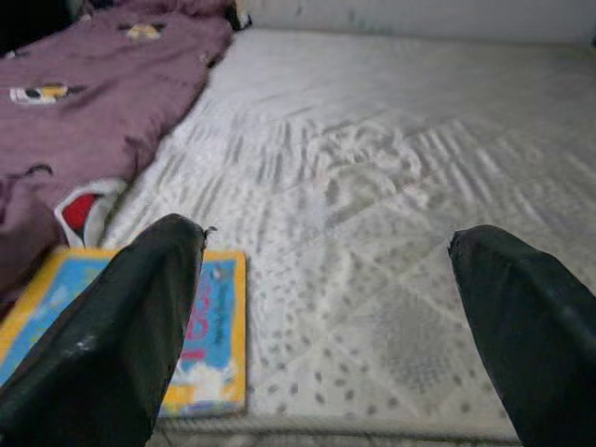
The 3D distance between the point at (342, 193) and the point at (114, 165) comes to 12 in.
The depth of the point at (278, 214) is 18 in.
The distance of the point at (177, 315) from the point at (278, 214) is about 15 in.
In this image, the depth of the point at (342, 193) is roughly 20 in.
